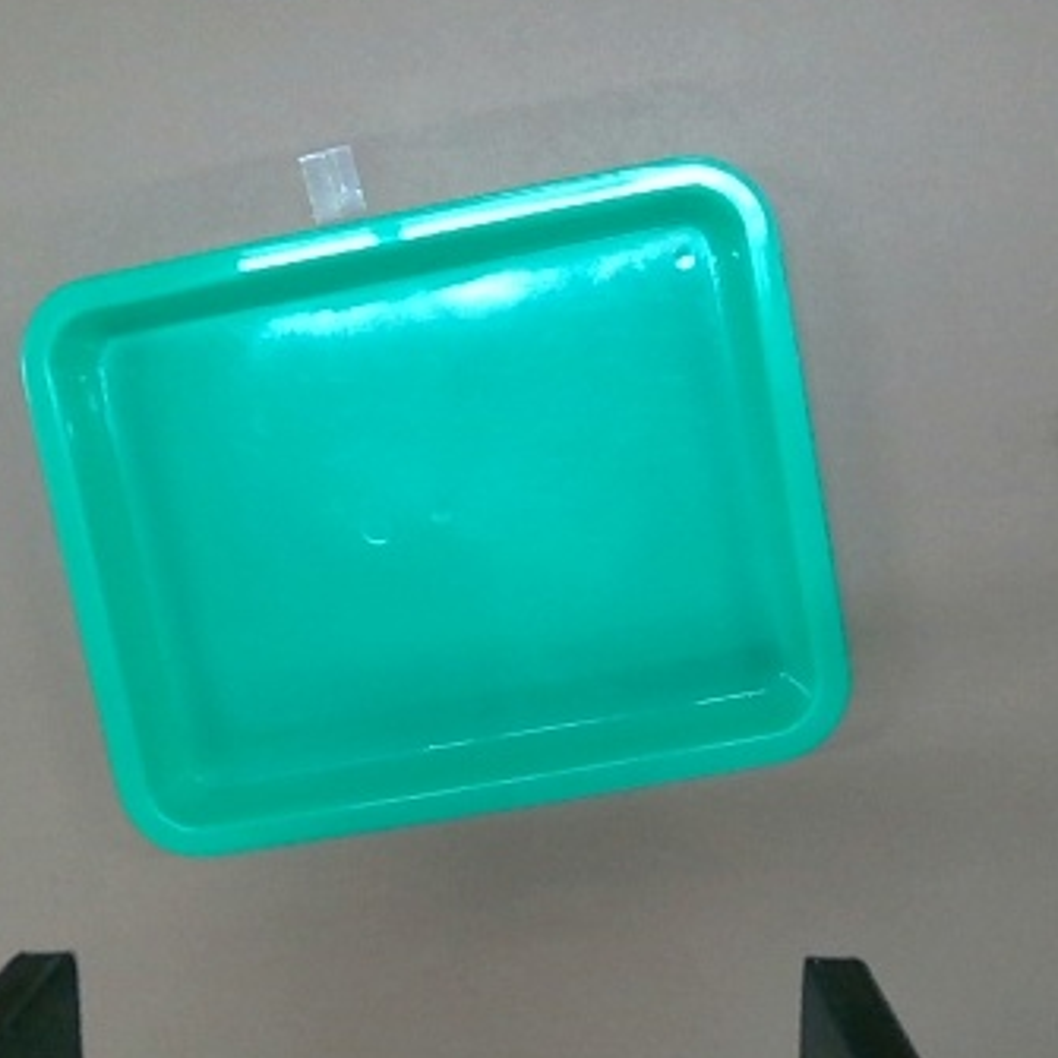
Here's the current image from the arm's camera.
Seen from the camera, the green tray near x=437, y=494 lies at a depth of 56.2 centimeters.
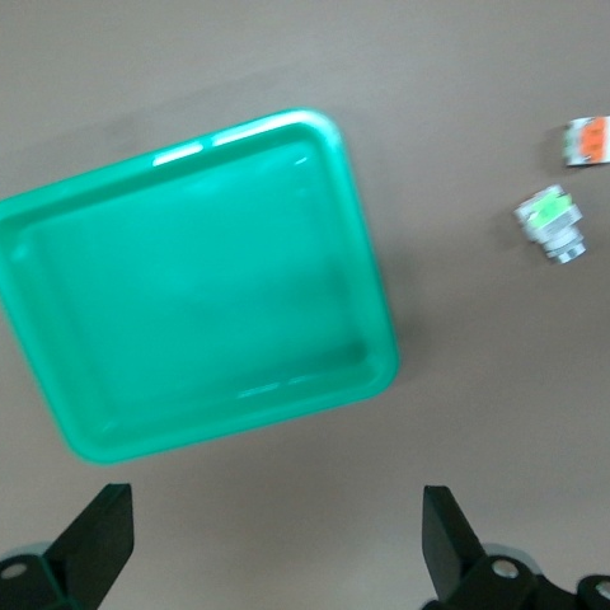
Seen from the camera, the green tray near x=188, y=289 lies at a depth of 47.0 centimeters.
